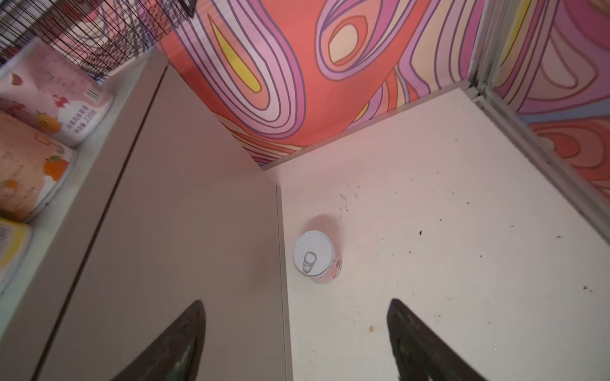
How far does the pink-labelled can @ (316, 257) lie from the point of view of this shot (centimetres)?
36.1

What lateral offset do the fingertips have to make up to be aligned with the pink-labelled can @ (316, 257) (centimetres)? Use signs: + is right.
4.4

The barcode @ (94, 91): nearer than 10 centimetres to the end effector's fingertips? Reply YES or NO.
NO

